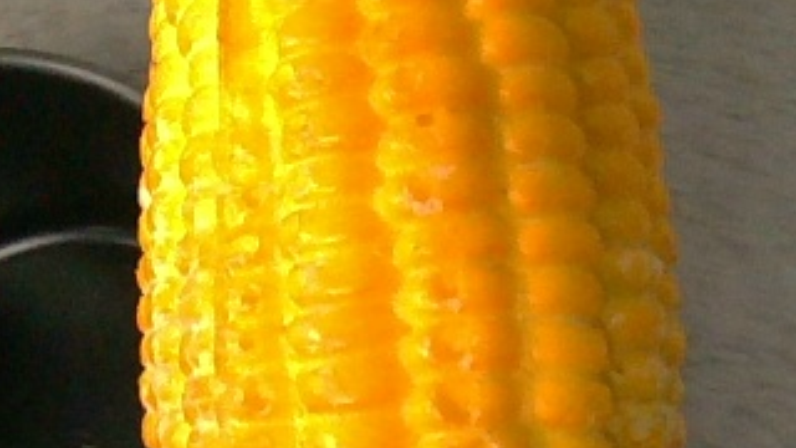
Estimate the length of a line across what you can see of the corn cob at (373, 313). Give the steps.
Physical size ≈ 4.5 cm
Edge pixels: (140, 313), (680, 313)
Size in the image = 680 − 140 = 540 px
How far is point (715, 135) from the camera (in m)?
0.278
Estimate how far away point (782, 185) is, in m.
0.270
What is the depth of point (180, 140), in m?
0.082
